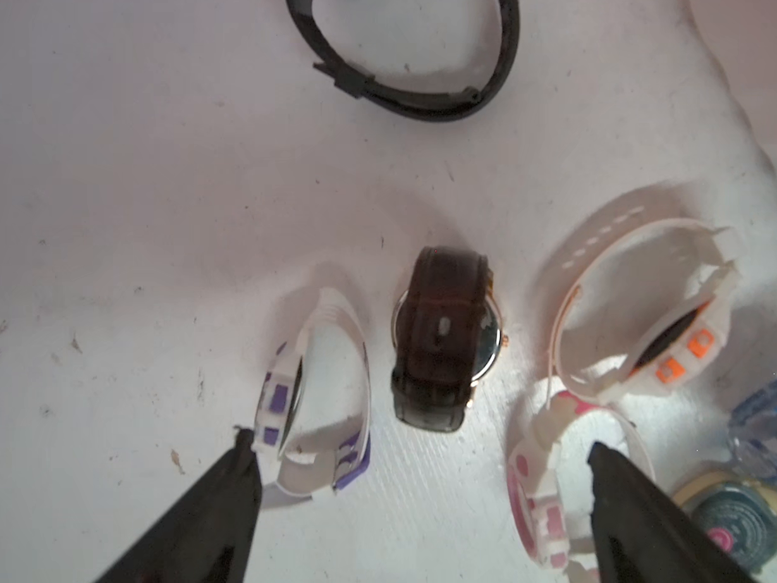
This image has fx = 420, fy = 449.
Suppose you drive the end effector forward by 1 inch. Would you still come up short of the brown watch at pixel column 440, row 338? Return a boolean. false
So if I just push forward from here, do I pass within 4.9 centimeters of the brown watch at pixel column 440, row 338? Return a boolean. true
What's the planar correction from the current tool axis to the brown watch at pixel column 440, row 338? 0.5 centimeters to the right / 2.4 centimeters up
